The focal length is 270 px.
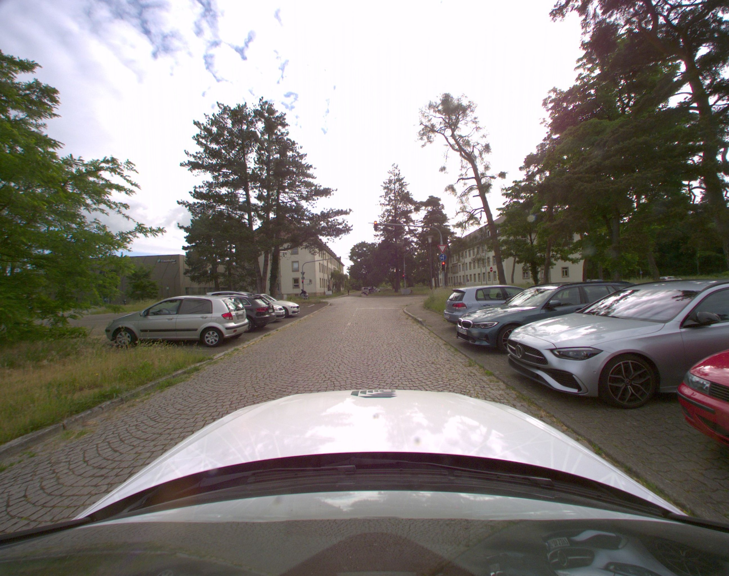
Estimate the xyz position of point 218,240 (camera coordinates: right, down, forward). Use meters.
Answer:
(-14.11, -4.22, 25.39)

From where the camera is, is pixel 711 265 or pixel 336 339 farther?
pixel 711 265

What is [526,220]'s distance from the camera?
3206 cm

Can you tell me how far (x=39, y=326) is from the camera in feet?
24.4

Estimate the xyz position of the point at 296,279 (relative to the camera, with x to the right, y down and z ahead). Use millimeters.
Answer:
(-16163, -1447, 60026)

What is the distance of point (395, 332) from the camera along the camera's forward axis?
29.6 ft

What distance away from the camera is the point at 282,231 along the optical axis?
25.1 meters

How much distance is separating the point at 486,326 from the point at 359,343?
10.7 ft

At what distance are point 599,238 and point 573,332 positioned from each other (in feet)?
76.3

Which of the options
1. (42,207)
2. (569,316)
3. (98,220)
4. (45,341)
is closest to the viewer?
(569,316)

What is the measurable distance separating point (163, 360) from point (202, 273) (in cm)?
4911

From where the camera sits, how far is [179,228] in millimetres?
23021

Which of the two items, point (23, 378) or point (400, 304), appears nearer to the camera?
point (23, 378)

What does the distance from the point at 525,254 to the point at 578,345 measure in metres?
30.1

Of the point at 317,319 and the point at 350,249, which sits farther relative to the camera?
the point at 350,249

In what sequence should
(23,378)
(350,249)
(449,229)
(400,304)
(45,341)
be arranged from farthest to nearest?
(350,249) → (449,229) → (400,304) → (45,341) → (23,378)

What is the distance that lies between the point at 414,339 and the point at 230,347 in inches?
213

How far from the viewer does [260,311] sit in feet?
35.1

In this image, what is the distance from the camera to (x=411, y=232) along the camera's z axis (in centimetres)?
4750

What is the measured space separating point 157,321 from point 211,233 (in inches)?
683

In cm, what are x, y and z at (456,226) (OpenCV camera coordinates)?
(832, -568, 2618)

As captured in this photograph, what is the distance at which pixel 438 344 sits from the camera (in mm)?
7387

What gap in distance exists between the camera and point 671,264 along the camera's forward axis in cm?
7971
